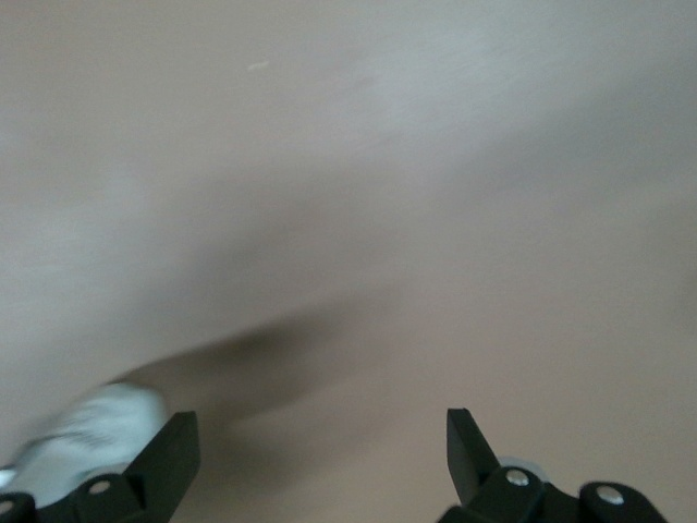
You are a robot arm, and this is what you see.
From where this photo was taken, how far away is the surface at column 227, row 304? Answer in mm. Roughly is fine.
About 371 millimeters.
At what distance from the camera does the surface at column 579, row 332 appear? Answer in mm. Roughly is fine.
I'd say 390 millimeters.
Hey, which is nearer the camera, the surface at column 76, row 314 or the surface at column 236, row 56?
The surface at column 236, row 56 is nearer.
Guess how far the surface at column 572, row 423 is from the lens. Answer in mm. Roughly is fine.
Estimated at 416 millimeters.
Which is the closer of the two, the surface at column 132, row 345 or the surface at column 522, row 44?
The surface at column 522, row 44 is nearer the lens.
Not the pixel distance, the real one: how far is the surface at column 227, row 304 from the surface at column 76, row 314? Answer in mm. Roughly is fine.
Approximately 133 millimeters.
